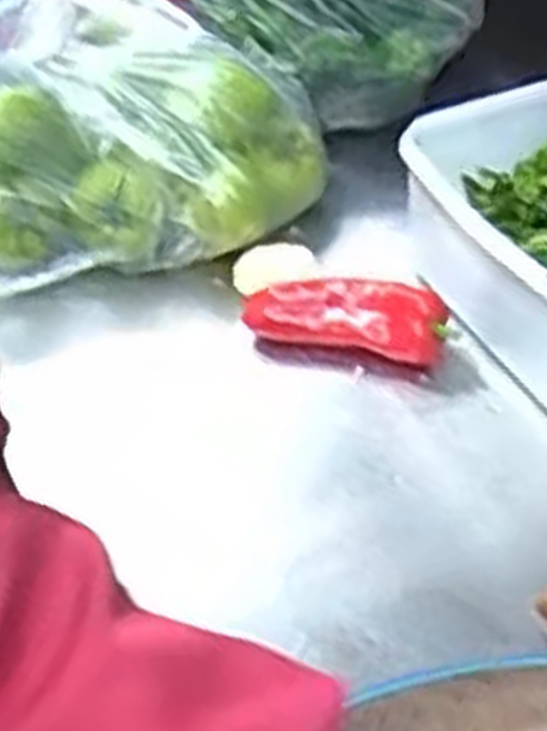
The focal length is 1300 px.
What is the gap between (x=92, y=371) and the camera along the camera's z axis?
2.658 ft

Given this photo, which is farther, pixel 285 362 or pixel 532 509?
pixel 285 362

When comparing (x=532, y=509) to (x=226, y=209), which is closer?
(x=532, y=509)

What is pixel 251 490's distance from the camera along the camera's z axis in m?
0.741

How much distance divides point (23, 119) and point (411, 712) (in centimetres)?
45.8

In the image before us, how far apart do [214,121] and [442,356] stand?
22.0 centimetres

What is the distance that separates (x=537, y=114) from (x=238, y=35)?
0.230 m

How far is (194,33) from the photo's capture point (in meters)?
0.863

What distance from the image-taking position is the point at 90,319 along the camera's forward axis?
2.715ft

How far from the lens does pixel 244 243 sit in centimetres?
84.0

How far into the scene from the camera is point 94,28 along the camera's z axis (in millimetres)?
863

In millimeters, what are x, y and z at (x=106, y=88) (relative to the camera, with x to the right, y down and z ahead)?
(-110, -182, 845)

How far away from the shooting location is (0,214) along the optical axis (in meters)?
0.822

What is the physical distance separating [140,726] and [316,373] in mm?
492

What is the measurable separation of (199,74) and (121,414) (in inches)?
9.17

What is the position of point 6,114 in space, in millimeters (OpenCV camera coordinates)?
(-167, -157, 804)

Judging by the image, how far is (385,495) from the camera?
71.0 centimetres

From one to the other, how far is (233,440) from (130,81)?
256 millimetres

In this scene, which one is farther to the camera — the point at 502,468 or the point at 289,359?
the point at 289,359

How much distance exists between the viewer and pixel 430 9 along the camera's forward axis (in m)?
0.958

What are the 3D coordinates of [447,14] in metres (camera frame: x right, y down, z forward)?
(0.130, -0.262, 0.962)
